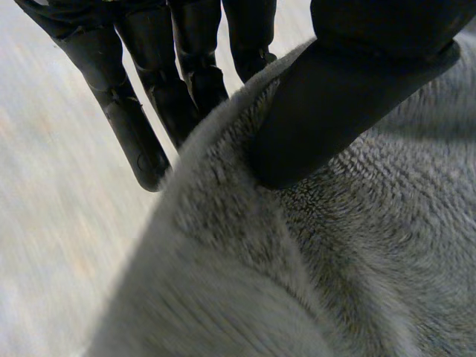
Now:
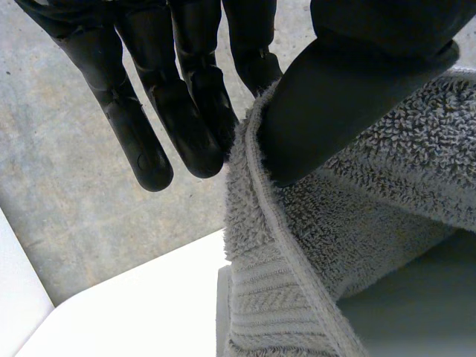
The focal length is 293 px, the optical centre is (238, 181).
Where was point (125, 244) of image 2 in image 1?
[67, 337]
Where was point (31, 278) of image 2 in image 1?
out of view
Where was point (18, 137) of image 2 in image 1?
out of view
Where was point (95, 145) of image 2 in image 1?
[20, 220]
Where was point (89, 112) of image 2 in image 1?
[10, 181]
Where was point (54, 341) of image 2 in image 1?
out of view
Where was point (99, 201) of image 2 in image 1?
[29, 290]
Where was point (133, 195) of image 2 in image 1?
[75, 275]
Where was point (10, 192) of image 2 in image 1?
out of view
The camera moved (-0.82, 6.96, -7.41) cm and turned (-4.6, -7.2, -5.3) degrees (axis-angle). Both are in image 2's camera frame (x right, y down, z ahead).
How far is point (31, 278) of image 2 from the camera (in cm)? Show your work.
In image 1: out of view, so can't triangulate
Depth by eye ≈ 58.0 cm
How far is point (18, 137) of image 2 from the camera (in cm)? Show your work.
In image 1: out of view, so can't triangulate
Depth by eye ≈ 58.6 cm
